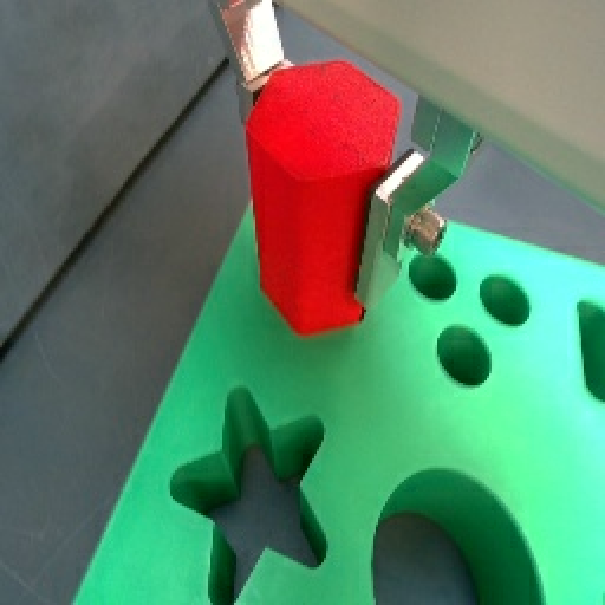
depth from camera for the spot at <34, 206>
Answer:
22.4 centimeters.
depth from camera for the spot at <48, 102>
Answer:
23.3 centimeters.
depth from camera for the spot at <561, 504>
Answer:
12.9 centimeters.
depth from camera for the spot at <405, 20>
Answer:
6.9 centimeters.
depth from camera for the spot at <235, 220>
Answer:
25.7 centimeters.
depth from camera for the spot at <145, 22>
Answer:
28.4 centimeters.
